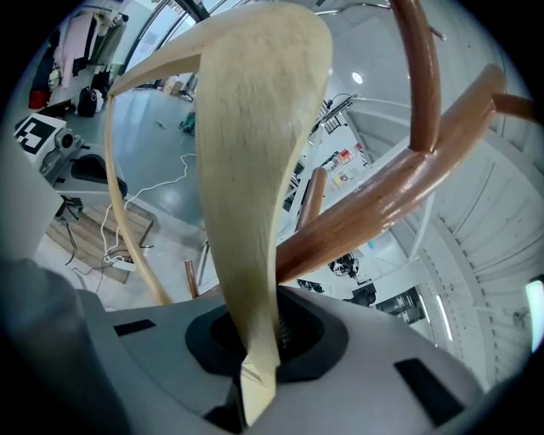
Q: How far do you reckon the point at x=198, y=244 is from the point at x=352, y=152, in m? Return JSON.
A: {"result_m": 1.674}
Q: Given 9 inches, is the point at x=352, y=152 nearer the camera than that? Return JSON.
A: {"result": false}
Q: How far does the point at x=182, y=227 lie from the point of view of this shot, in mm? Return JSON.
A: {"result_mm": 1235}
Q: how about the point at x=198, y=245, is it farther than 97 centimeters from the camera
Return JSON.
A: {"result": true}
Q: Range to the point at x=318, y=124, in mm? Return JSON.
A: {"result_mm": 602}
